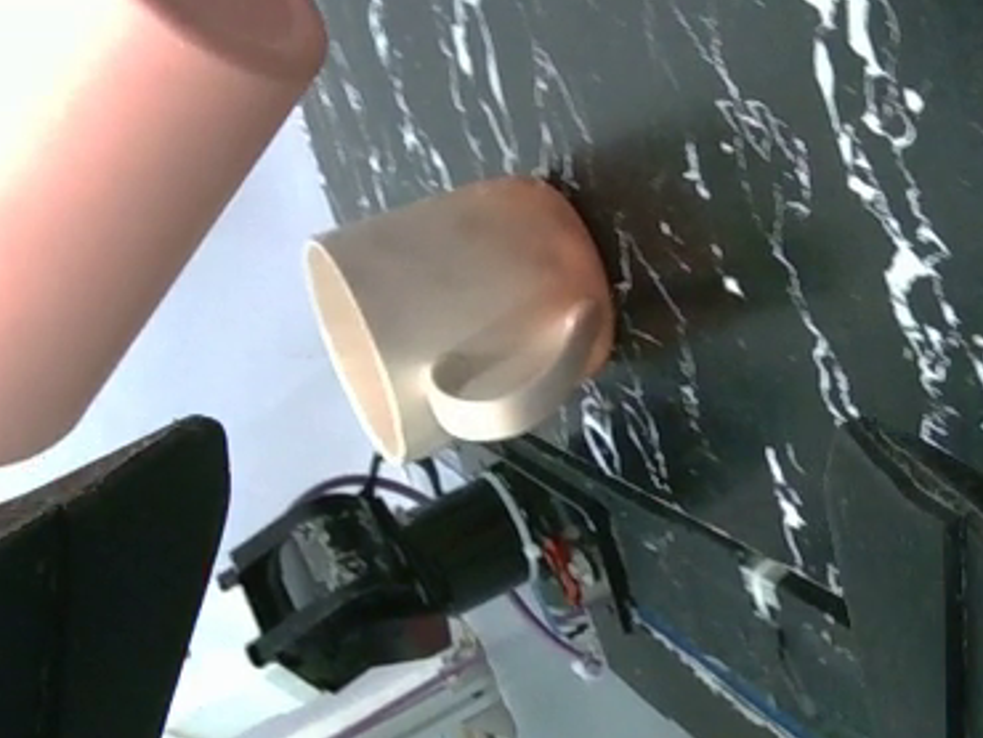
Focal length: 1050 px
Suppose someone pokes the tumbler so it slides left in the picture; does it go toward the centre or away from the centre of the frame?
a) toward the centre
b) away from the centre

b

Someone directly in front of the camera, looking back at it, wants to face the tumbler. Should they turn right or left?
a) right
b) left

a

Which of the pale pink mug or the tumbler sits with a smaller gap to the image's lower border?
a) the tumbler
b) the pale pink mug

b

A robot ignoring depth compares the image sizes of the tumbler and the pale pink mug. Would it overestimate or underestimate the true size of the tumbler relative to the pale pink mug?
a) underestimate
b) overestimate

b

